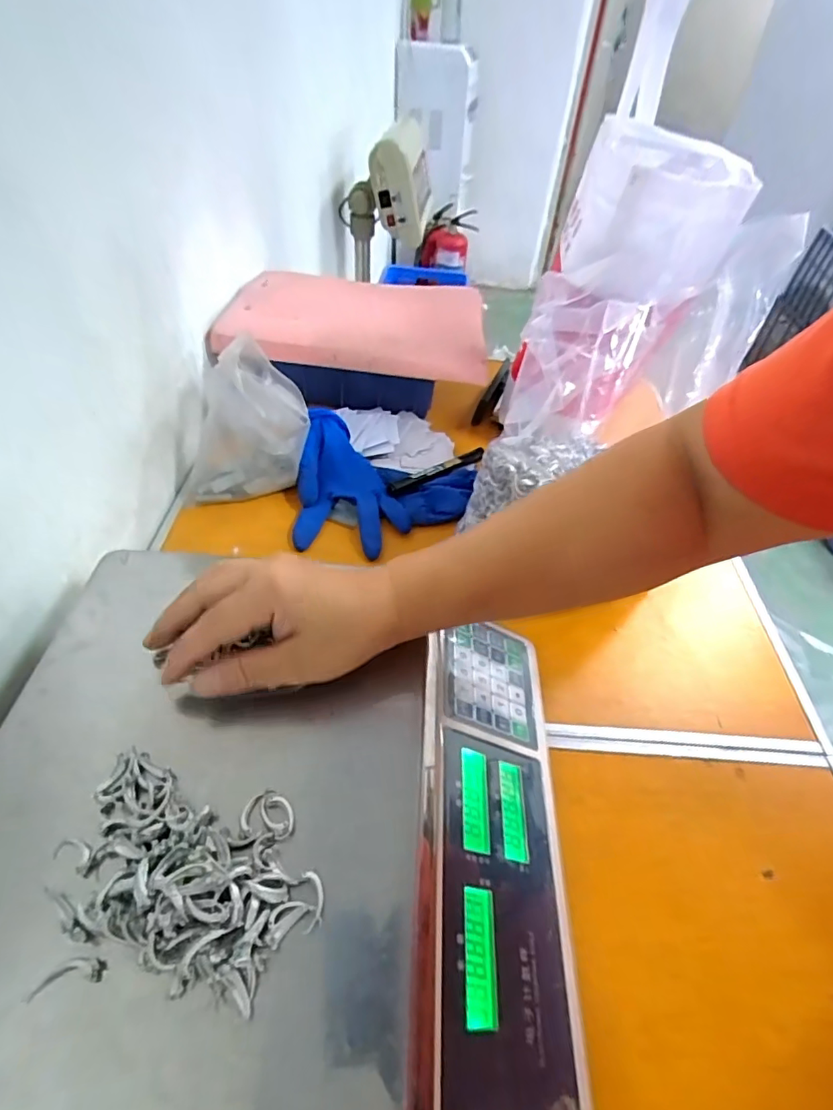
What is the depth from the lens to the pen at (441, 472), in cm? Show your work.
Opposite edges: (388, 492), (484, 453)
Real size across the line of sight ≈ 11.9 cm
Size in pixels = √((484 - 388)² + (492 - 453)²) = 104 px
Focal length ≈ 520 px
Distance from the camera = focal length · real size / size in pixels = 520 · 11.9 / 104 = 59.5 cm
